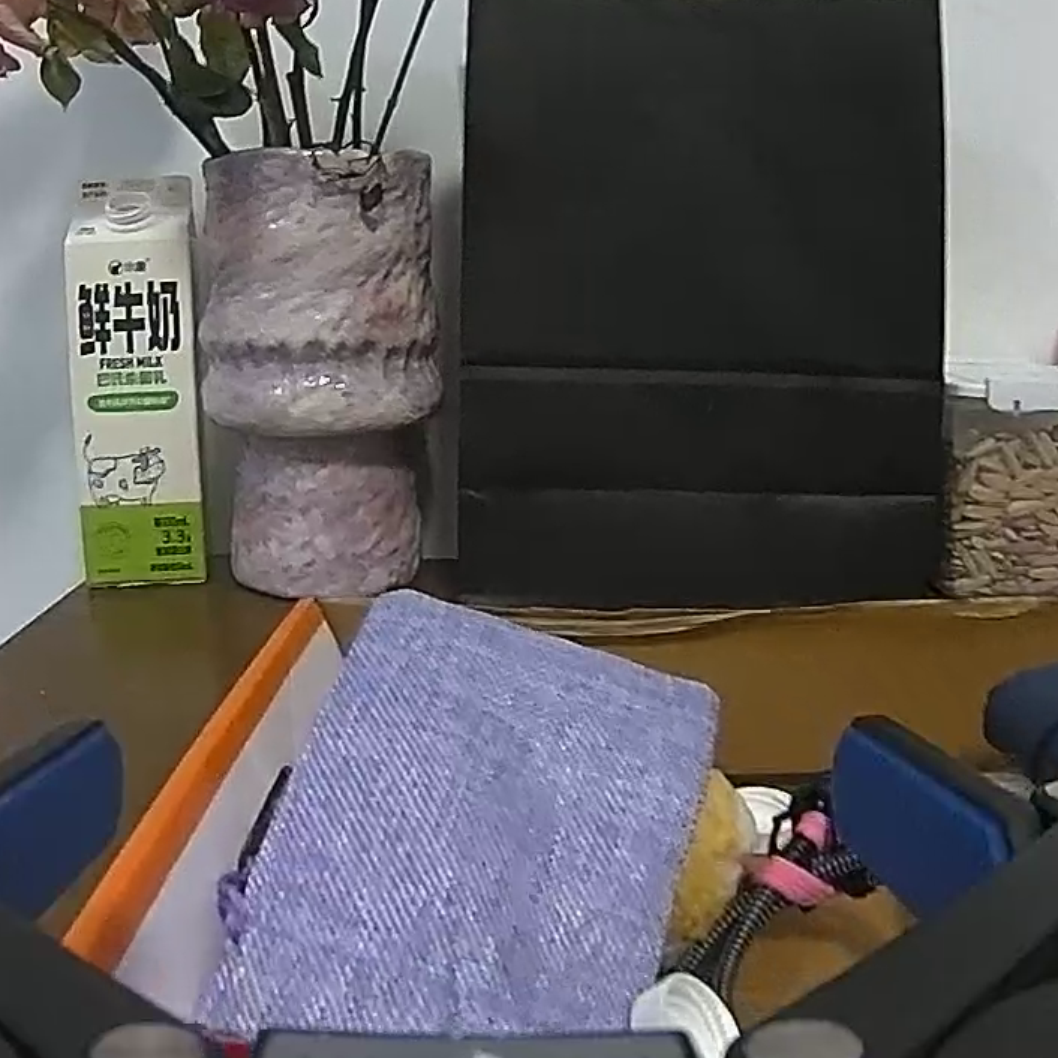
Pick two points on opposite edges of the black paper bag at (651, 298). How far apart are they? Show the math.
True size ≈ 25.4 cm
Edges: (458, 297), (946, 302)
Apparent size = sqrt((946 - 458)^2 + (302 - 297)^2) = 488 px
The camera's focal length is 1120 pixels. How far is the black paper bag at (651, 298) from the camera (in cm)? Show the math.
Depth = focal length * true size / apparent size = 1120 * 25.4 / 488 = 58.3 cm
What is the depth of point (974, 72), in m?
0.630
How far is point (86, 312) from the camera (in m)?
0.597
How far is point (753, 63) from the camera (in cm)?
54.0
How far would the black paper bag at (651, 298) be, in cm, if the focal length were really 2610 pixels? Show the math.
Depth = focal length * true size / apparent size = 2610 * 25.4 / 488 = 135.8 cm
